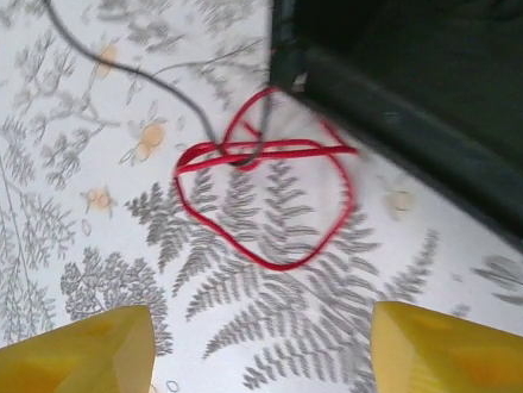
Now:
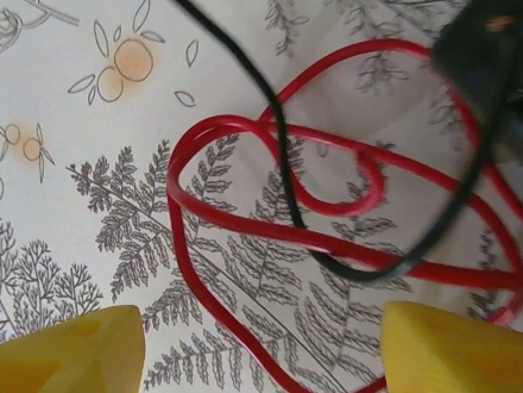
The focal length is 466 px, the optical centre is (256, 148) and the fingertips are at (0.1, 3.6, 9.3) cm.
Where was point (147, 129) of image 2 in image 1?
[165, 169]
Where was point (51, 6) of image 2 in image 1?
[104, 120]
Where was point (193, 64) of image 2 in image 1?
[182, 129]
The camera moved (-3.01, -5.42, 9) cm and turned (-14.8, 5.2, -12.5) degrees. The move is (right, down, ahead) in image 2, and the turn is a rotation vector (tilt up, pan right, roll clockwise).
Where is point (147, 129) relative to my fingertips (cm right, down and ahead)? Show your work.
Match in image 1: (165, 169)
Lens distortion: small
Corrected for the turn = (165, 169) rotated by (14.8, -5.2, 12.5) degrees = (128, 21)
Disparity in y = 21 - 129 = -108 px
Pixels from centre = 21 - 148 = -127 px
Depth = (focal length * move down - pixels from centre * move ahead) / disparity = (466 * (-5.42) - (-127) * 9) / (-108) = (-2525.72 - (-1143)) / (-108) = -1382.72 / (-108) = 12.8 cm
Right of the camera = (x - centre x) * depth / focal length = (147 - 256) * 12.8 / 466 = -3.0 cm
Down from the camera = (y - centre y) * depth / focal length = (129 - 148) * 12.8 / 466 = -0.5 cm
From the fingertips = (right, down, depth) - fingertips = (-3.0, -0.5, 12.8) - (0.1, 3.6, 9.3) = (-3.1, -4.1, 3.5) cm
Would closing now pinch that exact spot? no
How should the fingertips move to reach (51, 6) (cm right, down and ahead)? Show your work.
Match in image 1: (104, 120)
Lens distortion: small
Corrected for the turn = (104, 120) rotated by (14.8, -5.2, 12.5) degrees = (69, -49)
Disparity in y = -49 - 6 = -55 px
Pixels from centre = -49 - 148 = -197 px
Depth = (focal length * move down - pixels from centre * move ahead) / disparity = (466 * (-5.42) - (-197) * 9) / (-55) = (-2525.72 - (-1773)) / (-55) = -752.72 / (-55) = 13.7 cm
Right of the camera = (x - centre x) * depth / focal length = (51 - 256) * 13.7 / 466 = -6.0 cm
Down from the camera = (y - centre y) * depth / focal length = (6 - 148) * 13.7 / 466 = -4.2 cm
From the fingertips = (right, down, depth) - fingertips = (-6.0, -4.2, 13.7) - (0.1, 3.6, 9.3) = (-6.1, -7.8, 4.4) cm
Would closing now pinch that exact spot? no
